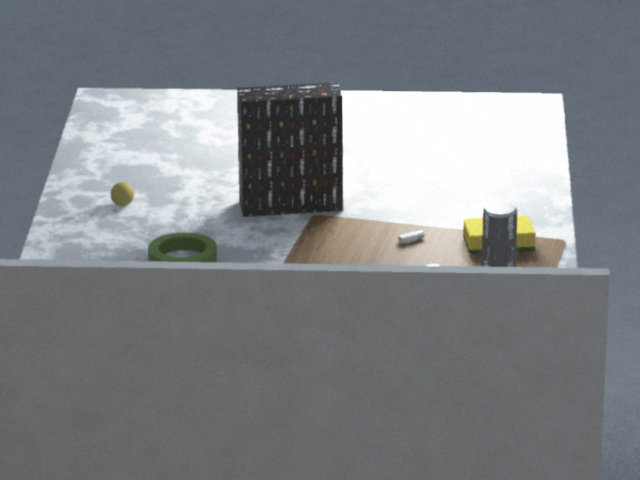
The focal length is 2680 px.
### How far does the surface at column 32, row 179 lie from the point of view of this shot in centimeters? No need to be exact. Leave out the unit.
661

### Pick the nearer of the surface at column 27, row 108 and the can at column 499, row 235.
can at column 499, row 235

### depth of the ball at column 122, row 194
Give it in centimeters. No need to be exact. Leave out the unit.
441

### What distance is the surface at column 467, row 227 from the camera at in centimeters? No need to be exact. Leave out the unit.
427

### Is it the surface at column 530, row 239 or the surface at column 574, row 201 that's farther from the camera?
surface at column 574, row 201

